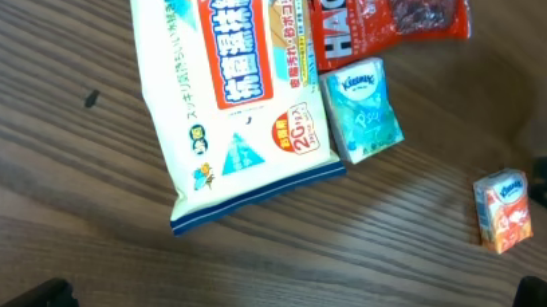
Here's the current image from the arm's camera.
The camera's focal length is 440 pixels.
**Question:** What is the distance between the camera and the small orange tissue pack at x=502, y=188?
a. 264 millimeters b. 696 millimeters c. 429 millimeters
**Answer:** c

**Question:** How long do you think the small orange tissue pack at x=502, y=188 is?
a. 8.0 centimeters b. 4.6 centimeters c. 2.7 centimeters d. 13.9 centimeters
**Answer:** a

